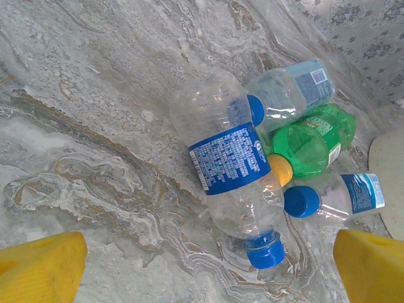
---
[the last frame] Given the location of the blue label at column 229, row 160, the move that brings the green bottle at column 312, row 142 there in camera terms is 0.085 metres left, 0.015 metres down and 0.060 metres back.
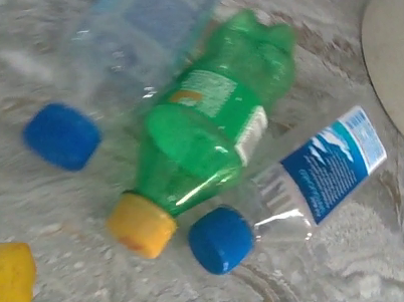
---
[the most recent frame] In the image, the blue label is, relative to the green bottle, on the right.
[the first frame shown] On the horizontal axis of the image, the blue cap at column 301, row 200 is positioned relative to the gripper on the right.
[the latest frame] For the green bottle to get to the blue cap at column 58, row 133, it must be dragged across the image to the left.
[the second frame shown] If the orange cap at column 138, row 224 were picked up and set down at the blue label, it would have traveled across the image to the right.
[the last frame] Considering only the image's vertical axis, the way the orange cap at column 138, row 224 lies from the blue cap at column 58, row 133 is down.
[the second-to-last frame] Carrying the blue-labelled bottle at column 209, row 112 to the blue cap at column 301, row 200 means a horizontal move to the right in the frame.
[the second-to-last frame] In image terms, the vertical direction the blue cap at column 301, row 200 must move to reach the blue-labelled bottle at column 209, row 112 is up.
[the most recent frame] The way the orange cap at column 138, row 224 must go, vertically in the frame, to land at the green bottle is up.
